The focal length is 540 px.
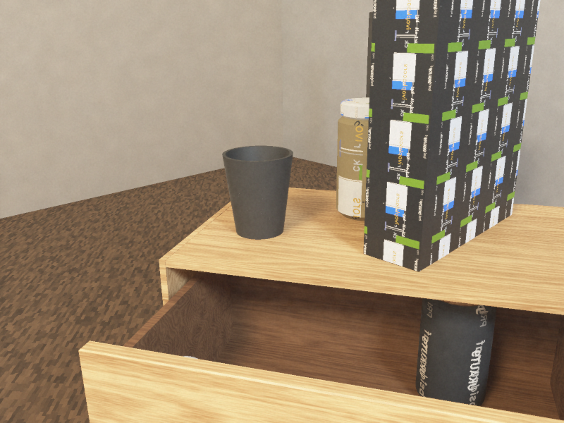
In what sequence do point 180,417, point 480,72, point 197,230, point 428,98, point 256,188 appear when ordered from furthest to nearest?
point 197,230
point 256,188
point 480,72
point 428,98
point 180,417

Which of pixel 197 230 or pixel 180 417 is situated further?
pixel 197 230

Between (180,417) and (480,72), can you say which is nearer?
(180,417)

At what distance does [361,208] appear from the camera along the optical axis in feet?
1.83

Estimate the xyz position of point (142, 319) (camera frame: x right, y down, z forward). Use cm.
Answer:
(-55.3, 43.0, 215.4)

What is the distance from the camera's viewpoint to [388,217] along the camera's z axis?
1.499ft

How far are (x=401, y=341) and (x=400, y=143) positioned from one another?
0.772 feet

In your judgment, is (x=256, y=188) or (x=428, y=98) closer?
(x=428, y=98)

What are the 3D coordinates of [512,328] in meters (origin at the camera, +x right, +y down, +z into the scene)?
(0.225, 0.114, 0.528)

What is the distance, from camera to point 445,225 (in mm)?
466

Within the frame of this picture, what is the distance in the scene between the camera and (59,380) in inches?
70.53

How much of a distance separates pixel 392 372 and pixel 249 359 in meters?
0.15

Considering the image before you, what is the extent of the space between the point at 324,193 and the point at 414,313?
18.6 centimetres

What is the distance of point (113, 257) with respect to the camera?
2.73m

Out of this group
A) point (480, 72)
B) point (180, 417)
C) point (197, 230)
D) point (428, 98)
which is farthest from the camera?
point (197, 230)

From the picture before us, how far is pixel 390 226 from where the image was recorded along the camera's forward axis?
457 mm

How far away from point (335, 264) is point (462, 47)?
20.2 centimetres

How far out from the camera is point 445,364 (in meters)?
0.48

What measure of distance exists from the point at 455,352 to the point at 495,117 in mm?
213

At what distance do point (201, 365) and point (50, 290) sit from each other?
228.9 centimetres

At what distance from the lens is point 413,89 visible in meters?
0.41

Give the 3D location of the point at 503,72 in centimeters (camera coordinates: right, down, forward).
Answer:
(19.7, -12.3, 48.3)

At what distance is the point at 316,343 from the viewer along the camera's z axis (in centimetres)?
59.7
